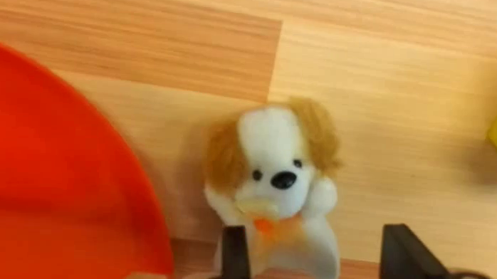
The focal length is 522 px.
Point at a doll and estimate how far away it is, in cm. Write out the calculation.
Position in the image: (269, 157)
Edge pixels: (271, 103), (271, 267)
Apparent size = 267 - 103 = 164 px
True size ~ 6.1 cm
Distance = focal length * true size / apparent size = 522 * 6.1 / 164 = 19.4 cm
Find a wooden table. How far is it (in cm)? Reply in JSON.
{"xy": [404, 22], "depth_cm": 19.9}
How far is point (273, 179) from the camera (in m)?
0.185
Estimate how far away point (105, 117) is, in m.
0.200
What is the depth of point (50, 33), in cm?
18.9
